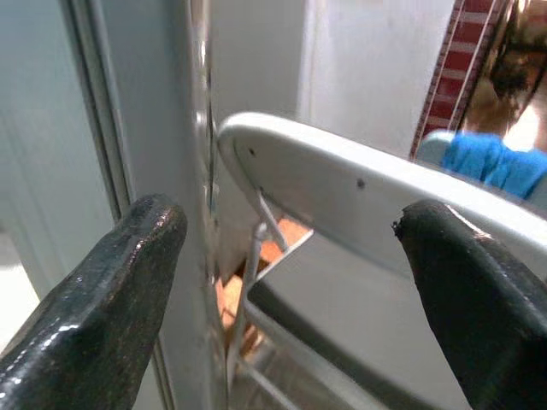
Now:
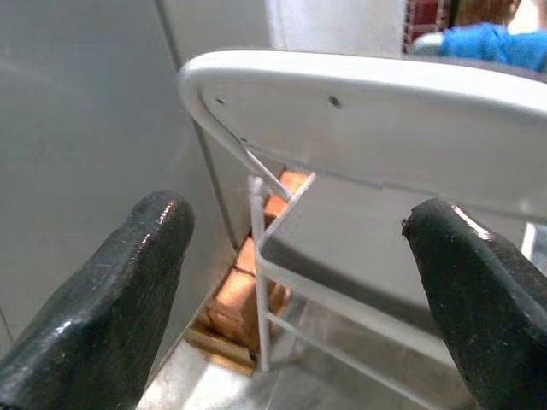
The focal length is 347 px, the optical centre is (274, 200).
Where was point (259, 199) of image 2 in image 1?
[259, 244]
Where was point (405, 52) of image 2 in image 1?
[416, 138]
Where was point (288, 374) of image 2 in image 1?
out of view
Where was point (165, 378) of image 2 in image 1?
hidden
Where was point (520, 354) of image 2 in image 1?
on the gripper
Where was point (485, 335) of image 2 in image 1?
on the gripper
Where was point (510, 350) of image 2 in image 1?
on the gripper
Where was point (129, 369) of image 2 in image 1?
on the gripper
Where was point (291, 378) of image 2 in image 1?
out of view
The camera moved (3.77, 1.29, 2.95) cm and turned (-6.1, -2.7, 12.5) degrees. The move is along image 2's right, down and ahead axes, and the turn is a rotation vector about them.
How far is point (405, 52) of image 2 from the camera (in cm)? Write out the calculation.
Same point in image 1: (416, 138)
Lens distortion: small
With the camera's turn undone = (416, 138) rotated by (6.1, 2.7, -12.5) degrees = (418, 65)
Disparity in x = 418 − 405 = 13 px
Pixels from centre = 418 − 274 = 144 px
Depth = (focal length × move right − pixels from centre × move ahead) ÷ disparity = (347 × 3.77 − 144 × 2.95) ÷ 13 = (1308.19 − 424.8) ÷ 13 = 883.39 ÷ 13 = 68.0 cm
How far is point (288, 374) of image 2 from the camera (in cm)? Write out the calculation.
Same point in image 1: out of view, so can't triangulate
Depth by eye ≈ 82.0 cm
